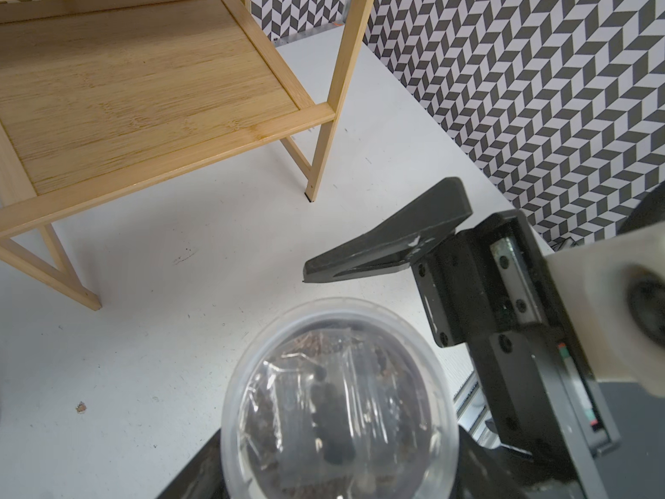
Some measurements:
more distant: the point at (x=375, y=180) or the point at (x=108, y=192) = point at (x=375, y=180)
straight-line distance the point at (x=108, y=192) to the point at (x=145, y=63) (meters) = 0.154
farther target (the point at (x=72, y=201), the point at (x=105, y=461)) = point at (x=105, y=461)
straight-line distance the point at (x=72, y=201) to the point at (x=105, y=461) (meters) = 0.268
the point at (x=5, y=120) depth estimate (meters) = 0.250
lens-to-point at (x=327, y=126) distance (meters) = 0.367
